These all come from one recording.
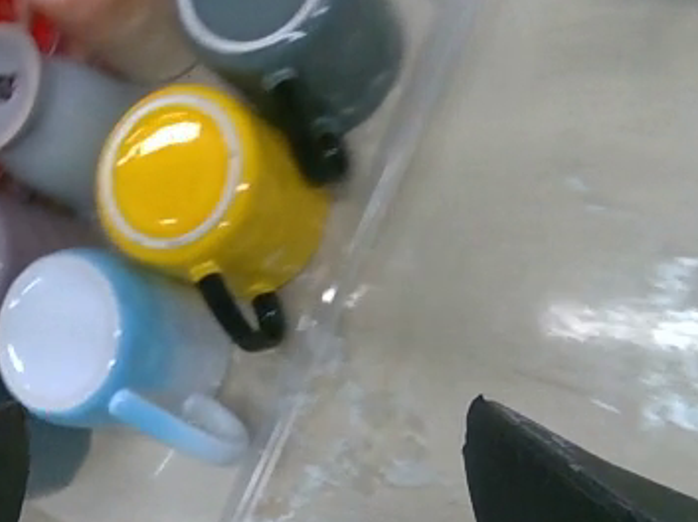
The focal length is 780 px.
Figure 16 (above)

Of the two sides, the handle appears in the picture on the left.
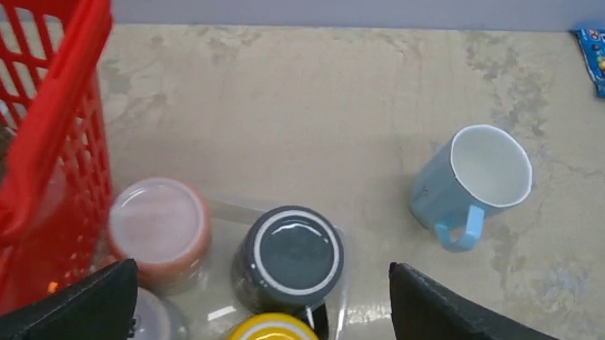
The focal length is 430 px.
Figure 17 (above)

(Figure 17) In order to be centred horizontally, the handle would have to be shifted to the left.
